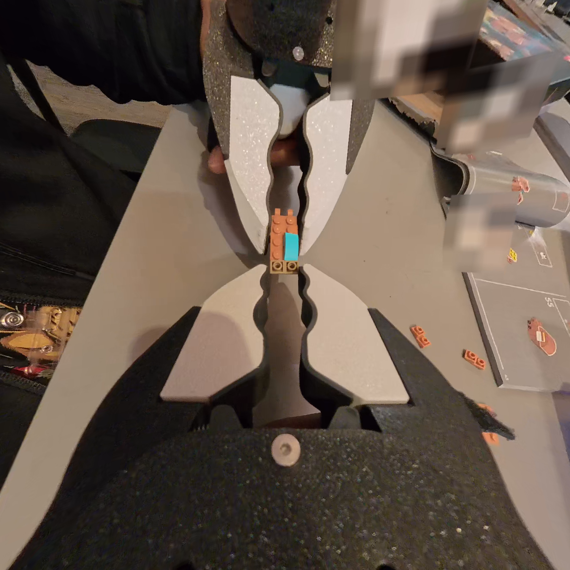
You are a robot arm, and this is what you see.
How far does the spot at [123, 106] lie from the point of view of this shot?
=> 1.324 meters
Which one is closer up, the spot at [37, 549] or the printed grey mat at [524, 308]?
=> the spot at [37, 549]
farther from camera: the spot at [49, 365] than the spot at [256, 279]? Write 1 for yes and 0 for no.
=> 1
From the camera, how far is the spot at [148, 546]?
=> 0.038 meters
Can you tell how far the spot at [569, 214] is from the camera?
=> 0.324 meters
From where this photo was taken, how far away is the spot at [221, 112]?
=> 0.125 meters
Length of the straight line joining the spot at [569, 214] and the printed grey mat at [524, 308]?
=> 0.222 meters
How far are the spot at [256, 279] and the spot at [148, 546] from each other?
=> 0.086 meters
